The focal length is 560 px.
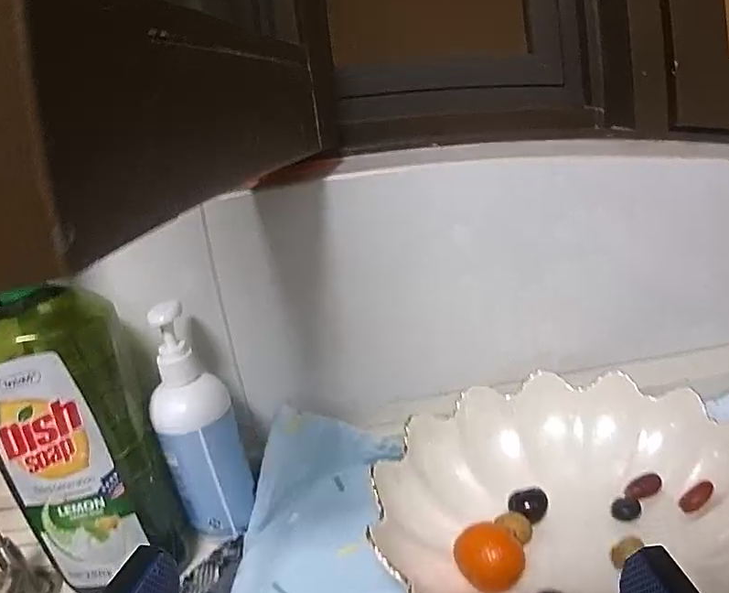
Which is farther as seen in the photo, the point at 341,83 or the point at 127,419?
the point at 341,83

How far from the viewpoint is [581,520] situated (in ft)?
1.160

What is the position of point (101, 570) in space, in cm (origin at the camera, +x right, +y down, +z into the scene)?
(-19.2, 18.6, 33.4)

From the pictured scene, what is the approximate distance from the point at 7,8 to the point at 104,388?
26.8cm

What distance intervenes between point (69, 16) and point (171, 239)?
0.292m

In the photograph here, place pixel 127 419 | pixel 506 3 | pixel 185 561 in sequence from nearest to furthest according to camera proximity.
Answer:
pixel 127 419, pixel 185 561, pixel 506 3

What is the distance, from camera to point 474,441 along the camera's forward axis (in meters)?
0.415

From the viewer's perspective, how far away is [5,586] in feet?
1.090

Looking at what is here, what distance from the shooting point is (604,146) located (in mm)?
428

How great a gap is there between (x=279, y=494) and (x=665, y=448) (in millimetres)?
302

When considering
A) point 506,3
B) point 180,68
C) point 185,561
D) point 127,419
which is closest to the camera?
point 180,68

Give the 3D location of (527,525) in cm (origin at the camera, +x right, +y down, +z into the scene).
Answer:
(10.8, 15.0, 34.0)

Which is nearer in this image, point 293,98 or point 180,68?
point 180,68

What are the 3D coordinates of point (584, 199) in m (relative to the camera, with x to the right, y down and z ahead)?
(0.168, -0.080, 0.411)

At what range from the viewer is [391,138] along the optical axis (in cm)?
47.8

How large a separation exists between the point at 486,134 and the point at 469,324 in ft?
0.547

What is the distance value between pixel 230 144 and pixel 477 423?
29.8cm

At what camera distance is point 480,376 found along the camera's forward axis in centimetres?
45.1

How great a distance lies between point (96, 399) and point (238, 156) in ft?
0.617

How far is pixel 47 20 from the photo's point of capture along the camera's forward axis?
0.329ft

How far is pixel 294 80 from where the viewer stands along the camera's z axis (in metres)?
0.313

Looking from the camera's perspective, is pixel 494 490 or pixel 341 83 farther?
pixel 341 83

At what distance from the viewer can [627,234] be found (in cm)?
42.4
